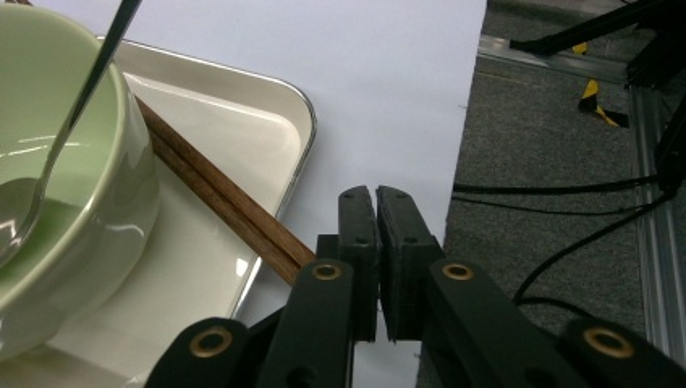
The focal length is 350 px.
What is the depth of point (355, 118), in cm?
18.2
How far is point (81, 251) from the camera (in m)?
0.088
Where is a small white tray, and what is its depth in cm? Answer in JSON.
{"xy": [241, 115], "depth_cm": 17.9}
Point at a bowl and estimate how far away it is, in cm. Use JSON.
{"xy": [71, 262], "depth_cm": 8.6}
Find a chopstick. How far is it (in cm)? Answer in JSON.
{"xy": [267, 238], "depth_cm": 12.0}
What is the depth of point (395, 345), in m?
0.134
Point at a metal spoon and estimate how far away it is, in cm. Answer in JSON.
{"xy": [21, 191], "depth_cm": 12.6}
